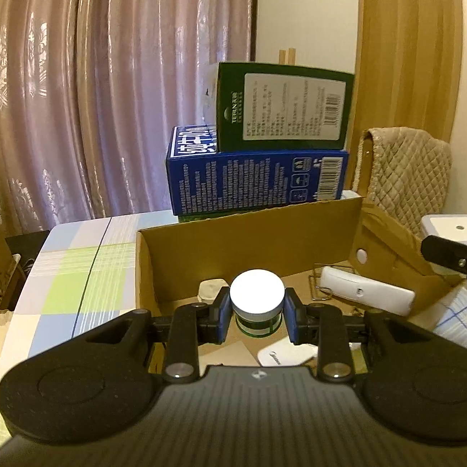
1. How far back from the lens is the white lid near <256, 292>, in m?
around 0.141m
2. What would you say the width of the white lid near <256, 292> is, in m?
around 0.029m
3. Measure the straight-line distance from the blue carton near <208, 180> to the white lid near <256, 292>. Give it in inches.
around 10.1in
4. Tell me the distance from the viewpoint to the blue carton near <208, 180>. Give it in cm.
around 36.7cm
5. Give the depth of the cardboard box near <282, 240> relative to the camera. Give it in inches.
around 15.0in
